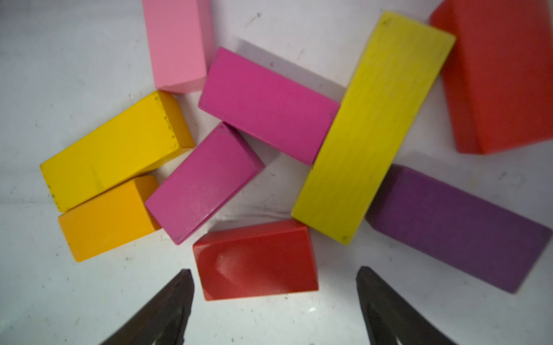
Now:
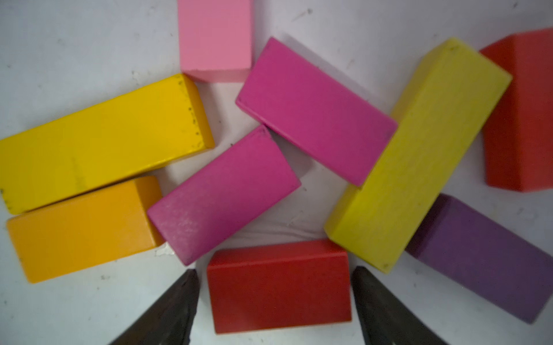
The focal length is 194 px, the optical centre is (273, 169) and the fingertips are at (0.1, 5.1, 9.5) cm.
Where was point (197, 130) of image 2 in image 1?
[172, 134]
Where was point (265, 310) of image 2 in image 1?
[243, 280]
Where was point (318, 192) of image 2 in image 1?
[285, 176]
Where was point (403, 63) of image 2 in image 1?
[351, 44]
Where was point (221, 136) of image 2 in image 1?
[198, 136]
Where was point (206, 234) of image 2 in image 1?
[190, 218]
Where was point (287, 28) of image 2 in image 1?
[242, 34]
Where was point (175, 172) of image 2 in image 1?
[167, 170]
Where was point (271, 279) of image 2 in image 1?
[245, 254]
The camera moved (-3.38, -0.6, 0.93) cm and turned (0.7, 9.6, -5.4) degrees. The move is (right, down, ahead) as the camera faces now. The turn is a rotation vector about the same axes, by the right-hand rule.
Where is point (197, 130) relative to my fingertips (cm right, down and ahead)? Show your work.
Match in image 1: (172, 134)
Lens distortion: small
With the camera's turn undone = (172, 134) rotated by (-0.7, -9.6, 5.4) degrees = (131, 121)
Shift in x = 131 - 197 = -66 px
Pixels from centre = 131 - 273 = -142 px
Depth = (focal length * move right - pixels from centre * move ahead) / shift = (194 * (-3.38) - (-142) * 0.93) / (-66) = (-655.72 - (-132.06)) / (-66) = -523.66 / (-66) = 7.9 cm
Right of the camera = (x - centre x) * depth / focal length = (197 - 273) * 7.9 / 194 = -3.1 cm
Down from the camera = (y - centre y) * depth / focal length = (130 - 169) * 7.9 / 194 = -1.6 cm
Offset = (right, down, depth) - fingertips = (-3.1, -1.6, 7.9) - (0.1, 5.1, 9.5) = (-3.2, -6.7, -1.6) cm
Between the fingers? no
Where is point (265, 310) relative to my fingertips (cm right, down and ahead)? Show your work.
Match in image 1: (243, 280)
Lens distortion: small
With the camera's turn undone = (243, 280) rotated by (-0.7, -9.6, 5.4) degrees = (197, 283)
Shift in x = 197 - 265 = -68 px
Pixels from centre = 197 - 273 = -76 px
Depth = (focal length * move right - pixels from centre * move ahead) / shift = (194 * (-3.38) - (-76) * 0.93) / (-68) = (-655.72 - (-70.68)) / (-68) = -585.04 / (-68) = 8.6 cm
Right of the camera ≈ -0.4 cm
Down from the camera ≈ 5.9 cm
Offset = (right, down, depth) - fingertips = (-0.4, 5.9, 8.6) - (0.1, 5.1, 9.5) = (-0.5, 0.8, -0.9) cm
Between the fingers? yes
